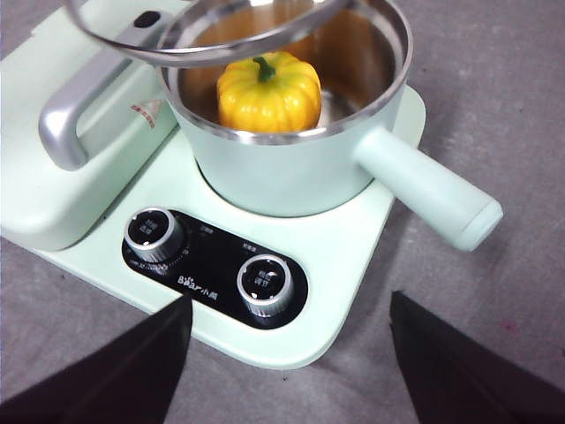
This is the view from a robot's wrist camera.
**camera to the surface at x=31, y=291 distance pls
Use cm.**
32.5 centimeters from the camera.

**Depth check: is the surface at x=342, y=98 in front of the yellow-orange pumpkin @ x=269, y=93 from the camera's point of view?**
no

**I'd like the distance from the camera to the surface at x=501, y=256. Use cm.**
I'd estimate 31.5 centimeters.

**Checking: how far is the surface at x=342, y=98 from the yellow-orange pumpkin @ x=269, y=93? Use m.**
approx 0.074 meters

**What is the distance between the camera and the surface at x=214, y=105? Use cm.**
29.9 centimeters from the camera.

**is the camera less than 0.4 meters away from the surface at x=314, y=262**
yes

